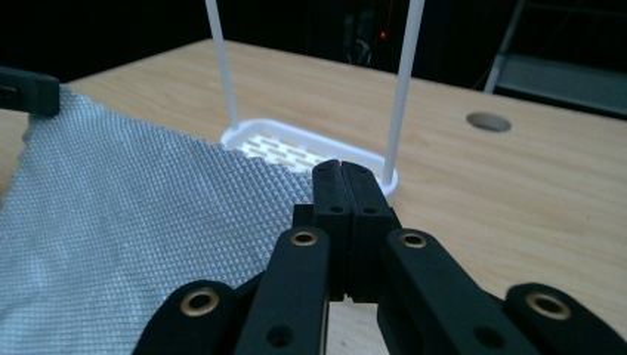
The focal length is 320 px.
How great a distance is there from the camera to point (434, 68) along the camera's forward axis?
146.6cm

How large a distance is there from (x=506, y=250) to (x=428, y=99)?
9.85 inches

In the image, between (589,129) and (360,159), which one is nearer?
(360,159)

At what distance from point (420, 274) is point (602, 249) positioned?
0.816ft

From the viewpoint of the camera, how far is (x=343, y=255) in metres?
0.08

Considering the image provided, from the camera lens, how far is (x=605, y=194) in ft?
0.89

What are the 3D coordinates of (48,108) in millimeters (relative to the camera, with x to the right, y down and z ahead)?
(-168, -43, 202)

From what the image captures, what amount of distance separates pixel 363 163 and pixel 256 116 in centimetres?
17.0

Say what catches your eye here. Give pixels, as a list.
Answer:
- towel [133, 200]

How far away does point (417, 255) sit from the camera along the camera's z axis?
0.07 meters

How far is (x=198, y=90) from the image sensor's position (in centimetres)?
45.1

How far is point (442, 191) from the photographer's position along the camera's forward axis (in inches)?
10.87

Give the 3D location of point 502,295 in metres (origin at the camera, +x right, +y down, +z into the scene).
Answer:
(0.117, 0.073, 0.197)

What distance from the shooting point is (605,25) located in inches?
55.39

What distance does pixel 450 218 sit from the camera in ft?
0.82

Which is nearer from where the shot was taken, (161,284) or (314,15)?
(161,284)

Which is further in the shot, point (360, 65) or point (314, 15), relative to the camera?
point (360, 65)

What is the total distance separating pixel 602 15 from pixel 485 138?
1446 millimetres
